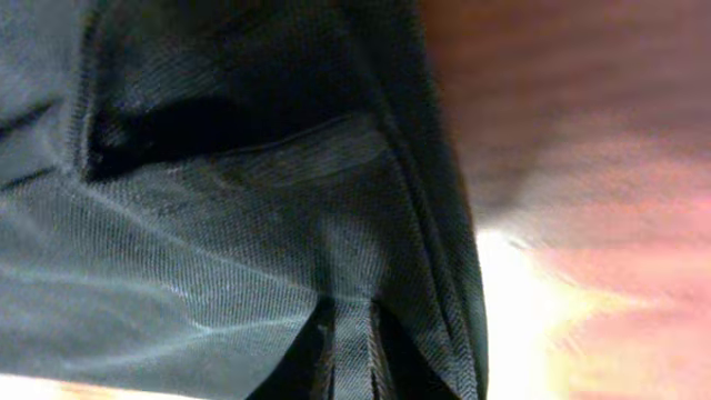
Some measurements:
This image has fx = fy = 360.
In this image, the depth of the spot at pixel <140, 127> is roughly 8.0cm.
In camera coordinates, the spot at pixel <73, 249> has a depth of 10.4cm.
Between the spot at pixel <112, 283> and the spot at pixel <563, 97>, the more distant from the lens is the spot at pixel <112, 283>.
